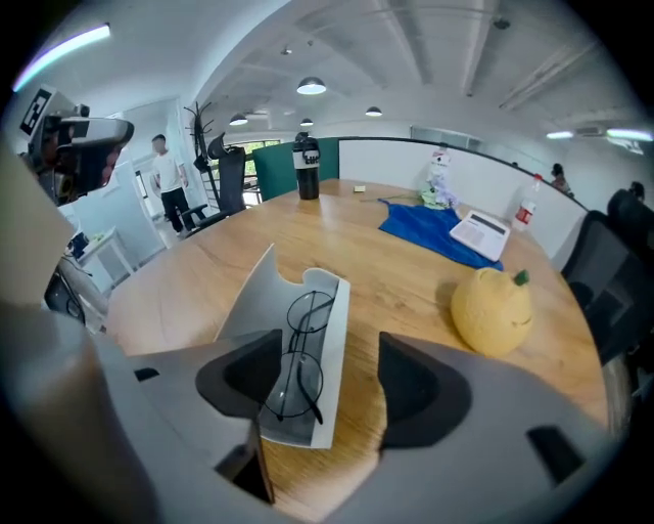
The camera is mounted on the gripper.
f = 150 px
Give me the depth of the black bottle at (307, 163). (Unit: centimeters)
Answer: 42.7 cm
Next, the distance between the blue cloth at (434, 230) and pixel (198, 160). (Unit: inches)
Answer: 83.8 in
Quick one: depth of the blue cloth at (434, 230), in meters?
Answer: 0.290 m
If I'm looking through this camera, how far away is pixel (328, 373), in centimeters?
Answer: 11.0 cm
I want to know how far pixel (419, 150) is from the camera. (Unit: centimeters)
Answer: 51.6 cm
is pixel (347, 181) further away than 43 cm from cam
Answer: Yes
